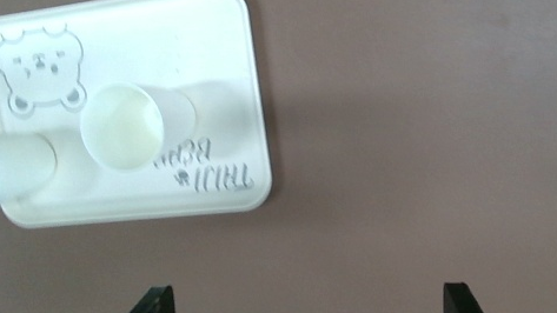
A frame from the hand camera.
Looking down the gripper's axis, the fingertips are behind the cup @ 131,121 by 258 mm.
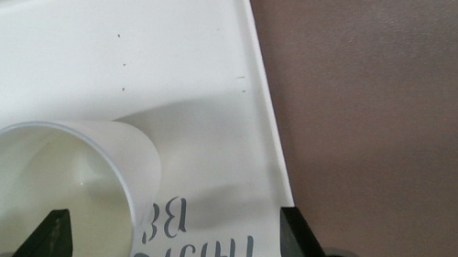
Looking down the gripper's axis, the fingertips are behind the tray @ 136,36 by 61 mm.
